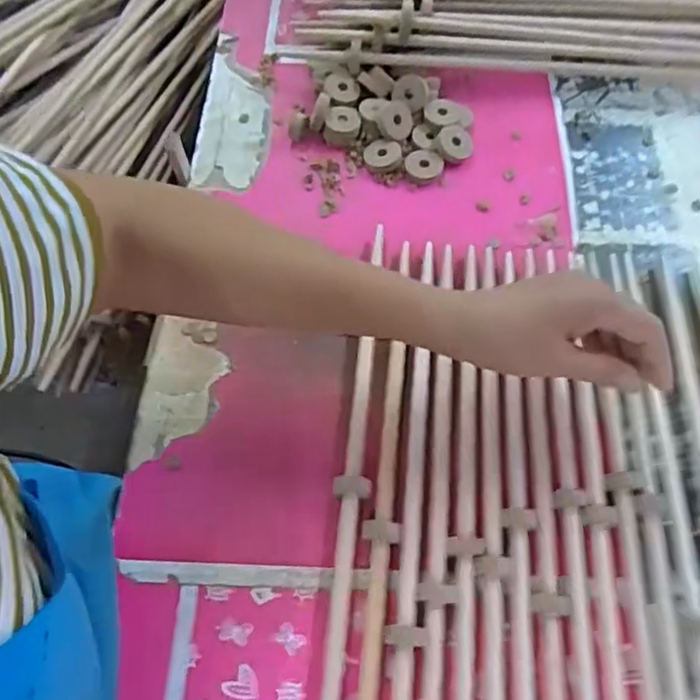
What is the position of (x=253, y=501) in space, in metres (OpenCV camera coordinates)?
(-0.069, 0.108, 0.444)

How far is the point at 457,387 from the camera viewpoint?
1.365ft

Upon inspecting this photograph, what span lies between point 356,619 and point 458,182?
1.260 feet

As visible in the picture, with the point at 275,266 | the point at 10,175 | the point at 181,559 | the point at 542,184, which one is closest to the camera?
the point at 10,175

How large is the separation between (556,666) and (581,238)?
1.126 ft

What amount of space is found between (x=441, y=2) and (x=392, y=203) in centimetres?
22.4

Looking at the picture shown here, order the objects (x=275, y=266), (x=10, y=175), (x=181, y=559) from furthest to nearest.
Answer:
(x=181, y=559)
(x=275, y=266)
(x=10, y=175)

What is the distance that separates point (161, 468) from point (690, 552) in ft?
1.213

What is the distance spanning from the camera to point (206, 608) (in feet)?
1.336

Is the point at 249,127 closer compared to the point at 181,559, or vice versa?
the point at 181,559

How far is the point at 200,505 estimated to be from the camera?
44.0cm

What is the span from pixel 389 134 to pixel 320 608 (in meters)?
0.420

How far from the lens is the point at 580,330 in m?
0.376

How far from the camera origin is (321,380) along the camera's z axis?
1.622 ft

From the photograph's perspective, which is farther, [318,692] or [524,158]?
[524,158]

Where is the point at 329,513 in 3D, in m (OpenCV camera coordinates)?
(-0.015, 0.114, 0.436)

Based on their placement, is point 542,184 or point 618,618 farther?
point 542,184

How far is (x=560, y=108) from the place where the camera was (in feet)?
2.021

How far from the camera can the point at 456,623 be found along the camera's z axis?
0.396 m

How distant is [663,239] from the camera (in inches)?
21.73

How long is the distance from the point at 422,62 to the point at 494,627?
510mm

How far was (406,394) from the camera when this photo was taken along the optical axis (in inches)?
17.01

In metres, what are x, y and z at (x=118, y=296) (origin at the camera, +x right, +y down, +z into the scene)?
(-0.140, -0.033, 0.378)
